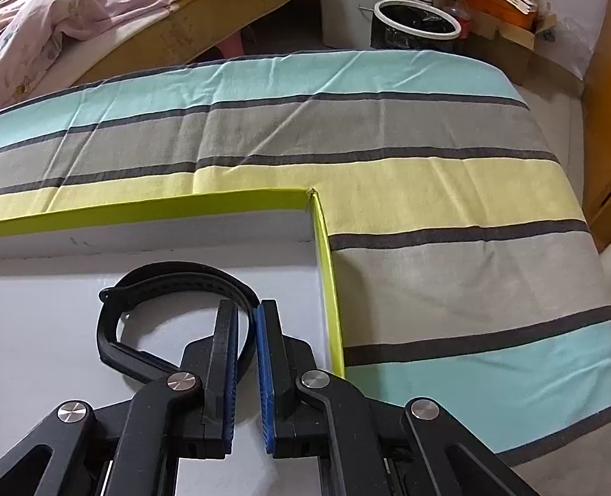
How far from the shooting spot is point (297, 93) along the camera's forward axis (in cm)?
21.1

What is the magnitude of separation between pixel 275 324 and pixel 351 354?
0.047 metres

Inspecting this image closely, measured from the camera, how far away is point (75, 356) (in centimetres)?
12.9

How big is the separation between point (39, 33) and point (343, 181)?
2.152 ft

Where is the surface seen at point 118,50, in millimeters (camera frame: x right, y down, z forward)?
(-380, -419, 580)

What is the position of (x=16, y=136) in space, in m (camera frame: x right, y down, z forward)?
(-0.243, -0.094, 0.214)

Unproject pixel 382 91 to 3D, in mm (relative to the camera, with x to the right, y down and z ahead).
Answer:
(54, -100, 210)

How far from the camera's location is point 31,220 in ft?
0.441

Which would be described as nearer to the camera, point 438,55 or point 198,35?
point 438,55

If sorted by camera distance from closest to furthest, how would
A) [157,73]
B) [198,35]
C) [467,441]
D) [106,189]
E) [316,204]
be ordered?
[467,441] < [316,204] < [106,189] < [157,73] < [198,35]

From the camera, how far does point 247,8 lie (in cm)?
79.9

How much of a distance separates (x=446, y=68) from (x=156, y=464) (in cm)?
27.6

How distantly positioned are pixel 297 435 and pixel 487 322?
108 millimetres

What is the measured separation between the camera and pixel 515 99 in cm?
21.1

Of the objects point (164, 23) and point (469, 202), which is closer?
point (469, 202)

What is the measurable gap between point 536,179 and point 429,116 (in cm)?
7.7

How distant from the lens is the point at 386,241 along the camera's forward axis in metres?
0.159

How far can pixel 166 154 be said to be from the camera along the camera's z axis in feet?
0.627

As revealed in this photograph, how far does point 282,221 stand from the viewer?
143mm

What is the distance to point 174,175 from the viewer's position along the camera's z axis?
7.19 inches

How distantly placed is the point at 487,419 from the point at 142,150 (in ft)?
0.759

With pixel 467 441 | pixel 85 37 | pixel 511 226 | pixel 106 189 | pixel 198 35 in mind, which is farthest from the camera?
pixel 198 35

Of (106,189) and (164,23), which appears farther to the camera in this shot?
(164,23)
